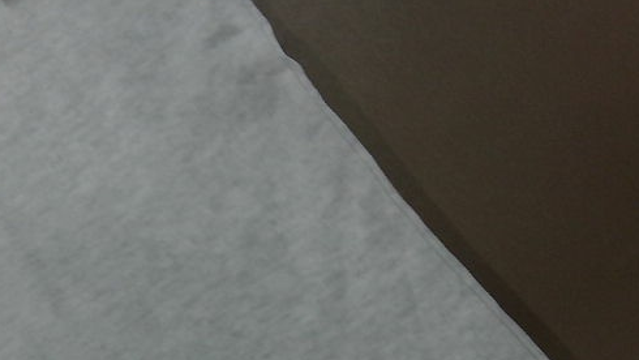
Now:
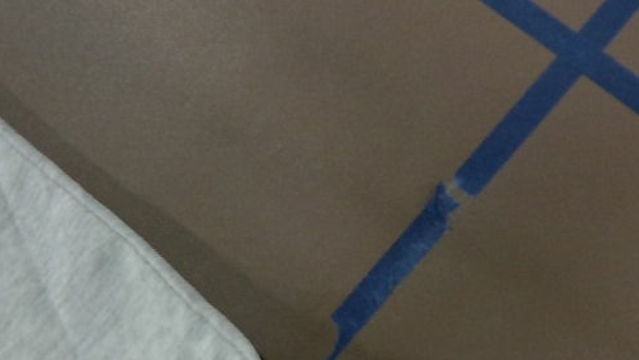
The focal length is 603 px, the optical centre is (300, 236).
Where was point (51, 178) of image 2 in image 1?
[467, 284]
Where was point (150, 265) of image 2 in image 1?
out of view
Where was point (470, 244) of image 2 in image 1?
out of view
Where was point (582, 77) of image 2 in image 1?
out of view
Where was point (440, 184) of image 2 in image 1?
out of view
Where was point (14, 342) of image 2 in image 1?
out of view
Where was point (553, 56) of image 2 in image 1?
out of view
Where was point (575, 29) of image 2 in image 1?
out of view
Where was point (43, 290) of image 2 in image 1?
out of view
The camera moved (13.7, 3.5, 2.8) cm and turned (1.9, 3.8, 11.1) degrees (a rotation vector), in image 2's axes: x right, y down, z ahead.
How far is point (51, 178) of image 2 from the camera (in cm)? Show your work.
Same point in image 1: (467, 284)
Lens distortion: small
Corrected for the turn = (467, 284) rotated by (-1.9, -3.8, -11.1) degrees = (433, 274)
Parallax in x = 433 - 51 = 382 px
Pixels from centre = 433 - 300 = 133 px
Depth = (focal length × move right - pixels from centre × move ahead) / parallax = (603 × 13.7 - 133 × 2.8) / 382 = (8261.1 - 372.4) / 382 = 7888.7 / 382 = 20.7 cm
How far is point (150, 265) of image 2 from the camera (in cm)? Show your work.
Same point in image 1: out of view, so can't triangulate
Estimated depth ≈ 20.1 cm
